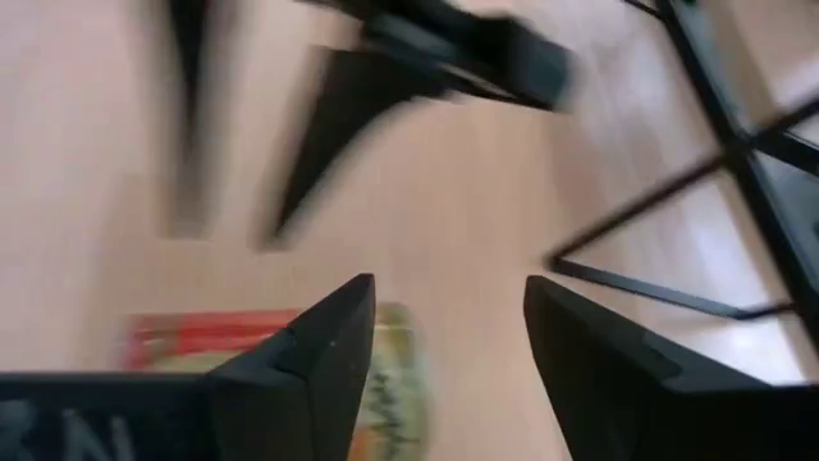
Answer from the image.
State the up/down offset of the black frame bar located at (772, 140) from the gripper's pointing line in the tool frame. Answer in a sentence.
It's 31 millimetres up.
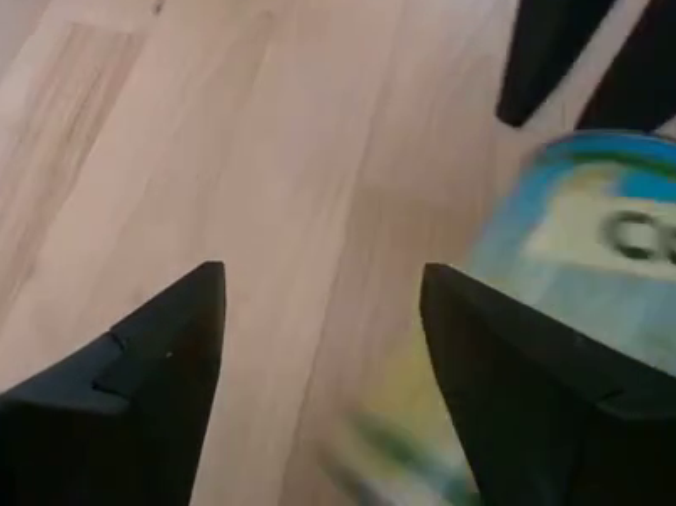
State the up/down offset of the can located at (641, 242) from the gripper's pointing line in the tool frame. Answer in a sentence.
It's 9 millimetres up.
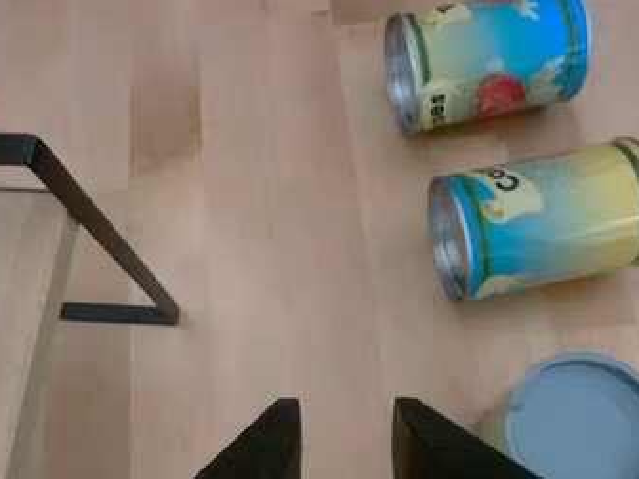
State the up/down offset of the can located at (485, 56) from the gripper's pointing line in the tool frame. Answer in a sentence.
It's 73 millimetres up.
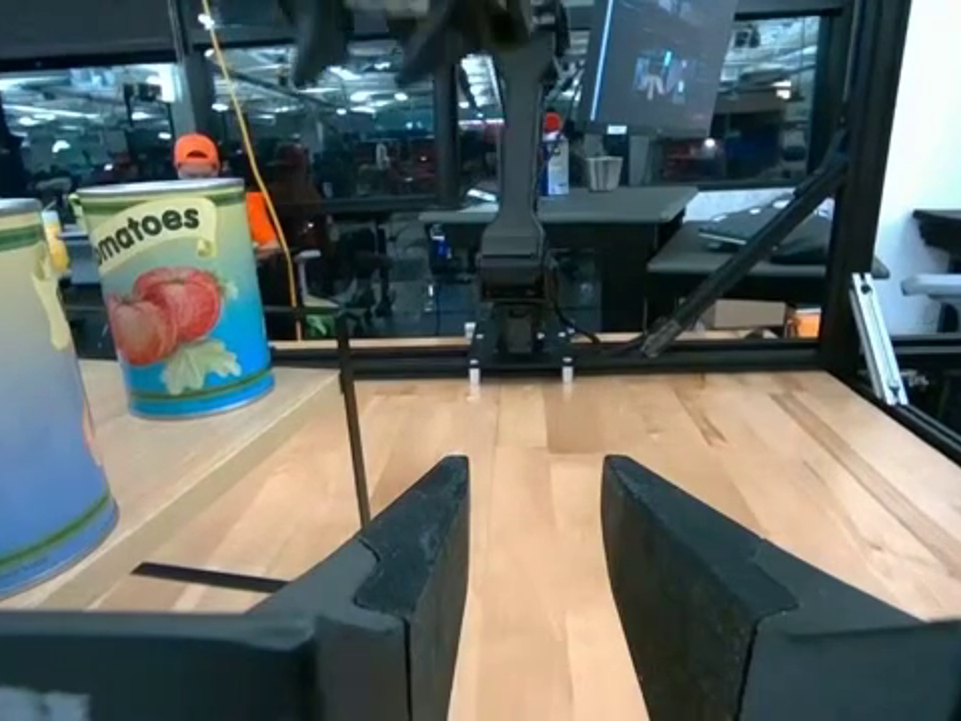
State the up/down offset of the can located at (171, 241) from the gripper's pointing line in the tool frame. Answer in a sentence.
It's 14 millimetres up.
